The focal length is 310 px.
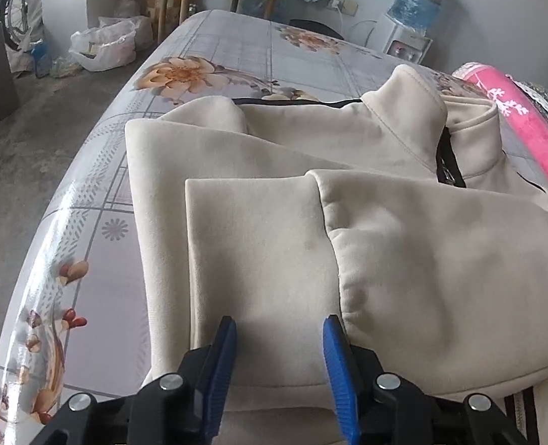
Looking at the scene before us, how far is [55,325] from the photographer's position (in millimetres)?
115

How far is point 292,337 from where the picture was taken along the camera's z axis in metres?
0.121

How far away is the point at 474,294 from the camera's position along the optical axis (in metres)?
0.164

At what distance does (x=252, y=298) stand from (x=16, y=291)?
5.21 inches

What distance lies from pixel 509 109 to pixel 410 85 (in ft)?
1.611

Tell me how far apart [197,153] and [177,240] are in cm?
5.9

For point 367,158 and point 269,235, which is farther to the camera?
point 367,158

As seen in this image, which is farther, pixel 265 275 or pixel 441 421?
pixel 265 275

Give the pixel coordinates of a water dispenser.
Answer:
[417,10]

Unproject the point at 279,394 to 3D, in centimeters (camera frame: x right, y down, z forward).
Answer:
(0.2, 6.7, 10.7)

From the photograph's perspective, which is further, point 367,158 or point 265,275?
point 367,158

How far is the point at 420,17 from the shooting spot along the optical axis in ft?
4.311

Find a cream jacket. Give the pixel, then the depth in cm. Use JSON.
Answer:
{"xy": [278, 165], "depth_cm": 19.1}

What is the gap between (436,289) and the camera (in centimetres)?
15.6

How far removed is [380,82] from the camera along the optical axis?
1.206 feet

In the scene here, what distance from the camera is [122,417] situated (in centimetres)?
6.2

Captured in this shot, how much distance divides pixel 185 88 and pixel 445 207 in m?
0.235

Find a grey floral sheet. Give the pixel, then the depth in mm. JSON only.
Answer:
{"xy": [198, 75], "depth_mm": 268}

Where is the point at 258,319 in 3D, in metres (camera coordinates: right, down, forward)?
(-0.006, 0.040, 0.123)

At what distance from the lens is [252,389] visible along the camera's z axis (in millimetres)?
107
